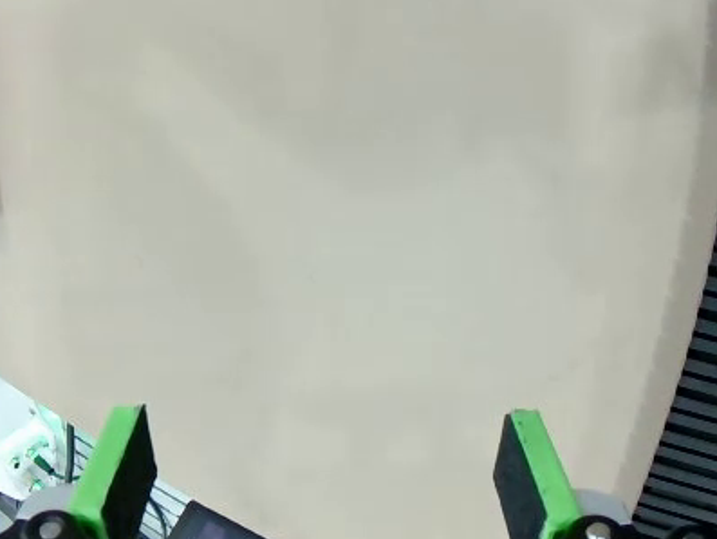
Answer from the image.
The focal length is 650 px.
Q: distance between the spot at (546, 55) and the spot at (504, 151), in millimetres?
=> Approximately 42 millimetres.
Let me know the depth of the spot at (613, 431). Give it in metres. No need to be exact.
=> Approximately 0.26 metres.
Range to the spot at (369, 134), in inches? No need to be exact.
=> Approximately 11 inches.
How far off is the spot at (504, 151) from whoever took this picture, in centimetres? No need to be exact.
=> Approximately 25 centimetres.
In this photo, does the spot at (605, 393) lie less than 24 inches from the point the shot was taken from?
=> Yes.
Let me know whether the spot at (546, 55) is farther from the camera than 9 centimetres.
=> Yes.
